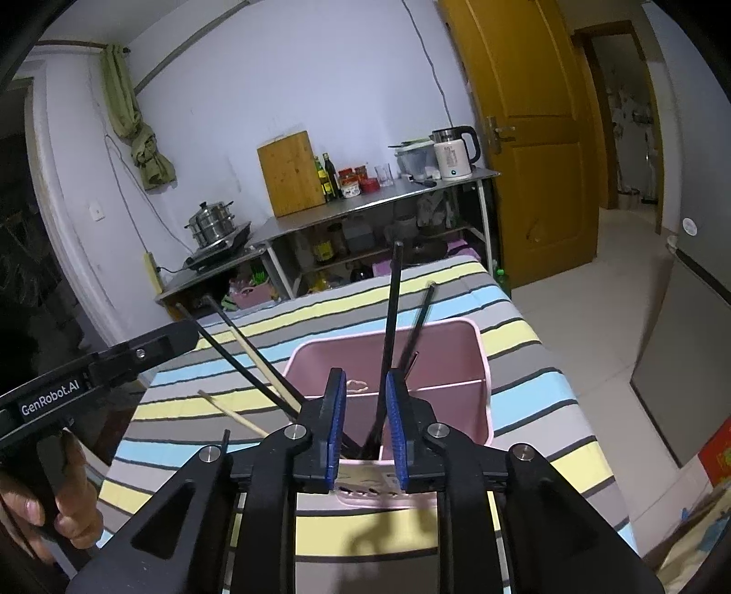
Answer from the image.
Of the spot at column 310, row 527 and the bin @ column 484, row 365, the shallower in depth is the bin @ column 484, row 365.
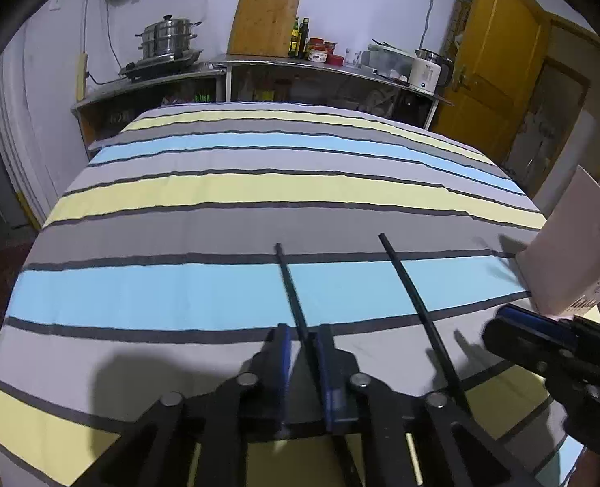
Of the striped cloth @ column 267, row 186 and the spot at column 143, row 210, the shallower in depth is the spot at column 143, row 210.
